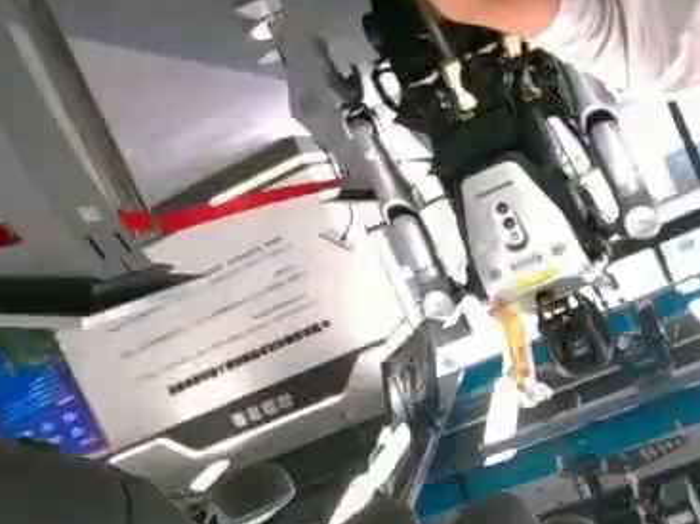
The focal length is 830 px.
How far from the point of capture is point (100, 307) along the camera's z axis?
1.30 metres

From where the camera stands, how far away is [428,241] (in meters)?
2.42

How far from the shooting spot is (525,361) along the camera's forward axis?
235.1 centimetres

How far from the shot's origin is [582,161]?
2.28 metres

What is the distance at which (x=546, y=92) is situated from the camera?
2261 mm
